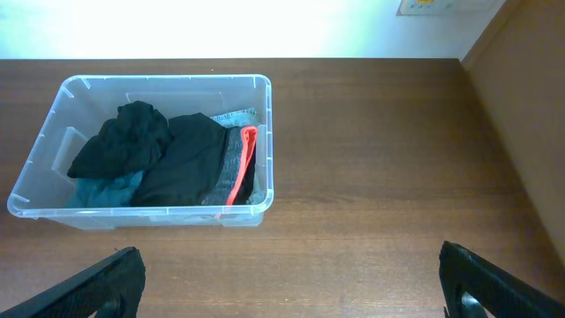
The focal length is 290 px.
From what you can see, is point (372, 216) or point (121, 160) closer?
point (121, 160)

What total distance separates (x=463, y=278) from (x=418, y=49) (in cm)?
85.1

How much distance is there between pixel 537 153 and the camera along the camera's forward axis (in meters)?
0.60

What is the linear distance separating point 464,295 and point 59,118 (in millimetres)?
626

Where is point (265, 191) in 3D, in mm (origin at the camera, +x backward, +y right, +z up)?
(-462, -24, -53)

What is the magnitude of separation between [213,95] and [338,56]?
15.71 inches

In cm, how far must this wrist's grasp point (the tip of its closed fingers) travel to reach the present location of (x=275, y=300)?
43.5

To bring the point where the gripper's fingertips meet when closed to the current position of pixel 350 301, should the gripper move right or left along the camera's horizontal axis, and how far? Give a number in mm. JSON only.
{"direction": "right", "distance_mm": 118}

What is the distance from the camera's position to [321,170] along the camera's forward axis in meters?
0.61

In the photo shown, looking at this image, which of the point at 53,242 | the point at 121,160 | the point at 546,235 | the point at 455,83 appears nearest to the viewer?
the point at 121,160

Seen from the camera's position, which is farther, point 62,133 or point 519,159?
point 519,159

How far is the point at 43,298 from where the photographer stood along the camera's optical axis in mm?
61

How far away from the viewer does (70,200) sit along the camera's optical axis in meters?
0.50

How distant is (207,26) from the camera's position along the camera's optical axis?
2.289ft

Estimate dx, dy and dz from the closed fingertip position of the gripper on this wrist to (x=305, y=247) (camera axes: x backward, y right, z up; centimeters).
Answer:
(-43.1, 4.6, -13.0)

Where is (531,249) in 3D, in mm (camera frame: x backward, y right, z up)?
(-540, 477, -174)

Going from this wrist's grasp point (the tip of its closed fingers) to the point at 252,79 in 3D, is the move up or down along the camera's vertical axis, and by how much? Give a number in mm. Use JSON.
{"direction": "up", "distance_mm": 187}

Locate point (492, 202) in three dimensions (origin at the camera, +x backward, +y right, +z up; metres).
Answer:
(-0.587, 0.439, -0.092)

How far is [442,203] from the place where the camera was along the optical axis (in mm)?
582

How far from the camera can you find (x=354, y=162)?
623 millimetres

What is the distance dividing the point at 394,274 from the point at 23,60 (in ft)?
3.36

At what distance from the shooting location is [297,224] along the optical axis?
548 mm

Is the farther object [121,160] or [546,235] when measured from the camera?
[546,235]

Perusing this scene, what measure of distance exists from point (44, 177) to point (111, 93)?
0.20 metres

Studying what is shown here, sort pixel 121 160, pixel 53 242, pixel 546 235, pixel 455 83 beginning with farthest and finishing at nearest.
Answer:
pixel 455 83 → pixel 546 235 → pixel 53 242 → pixel 121 160

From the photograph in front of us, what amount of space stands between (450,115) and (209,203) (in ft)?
2.01

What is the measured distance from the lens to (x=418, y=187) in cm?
59.7
